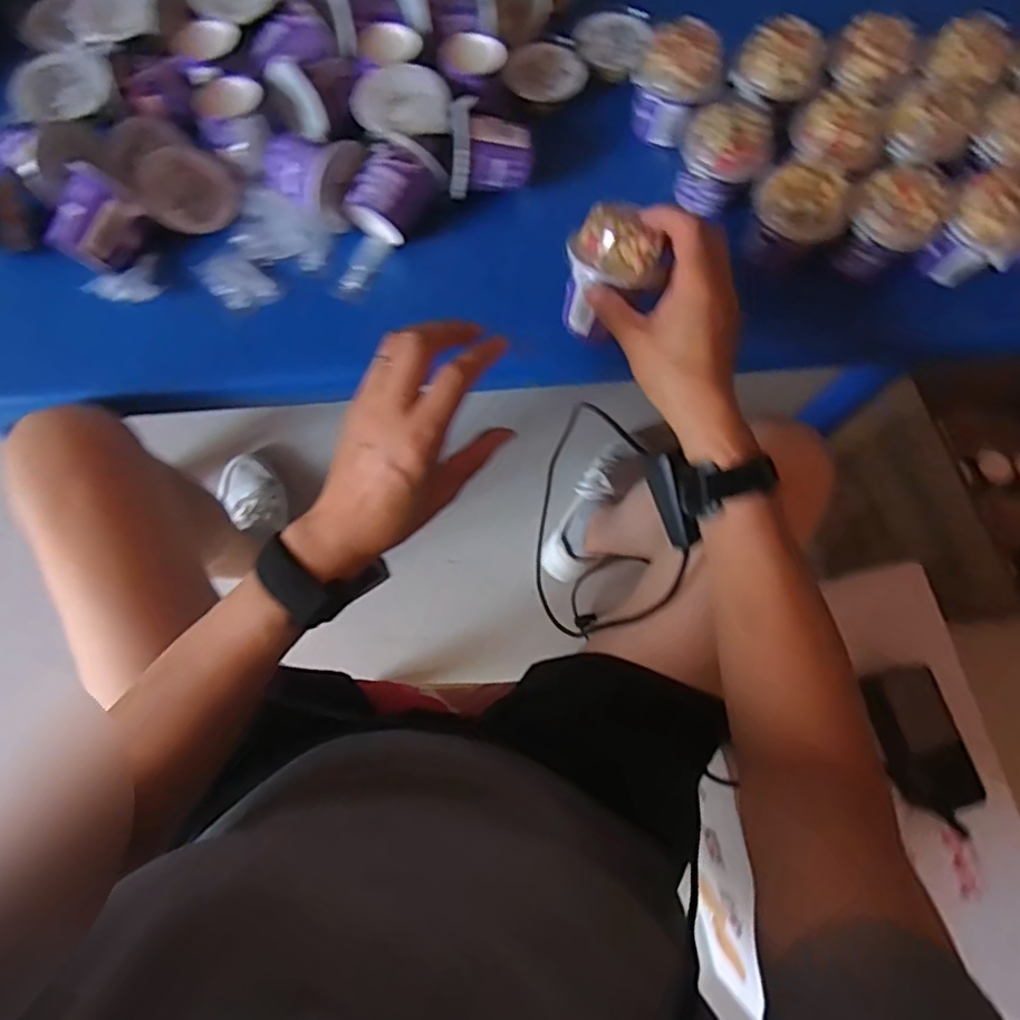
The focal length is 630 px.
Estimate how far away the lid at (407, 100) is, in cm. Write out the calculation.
Opposite edges: (350, 99), (451, 99)
Actual span ≈ 8.1 cm
Apparent span = 451 - 350 = 101 px
Depth = focal length · actual span / apparent span = 630 · 8.1 / 101 = 50.5 cm
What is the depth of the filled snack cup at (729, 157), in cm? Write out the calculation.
Opposite edges: (763, 110), (676, 202)
Actual span ≈ 10.3 cm
Apparent span = √((763 - 676)² + (202 - 110)²) = 127 px
Depth = focal length · actual span / apparent span = 630 · 10.3 / 127 = 51.1 cm
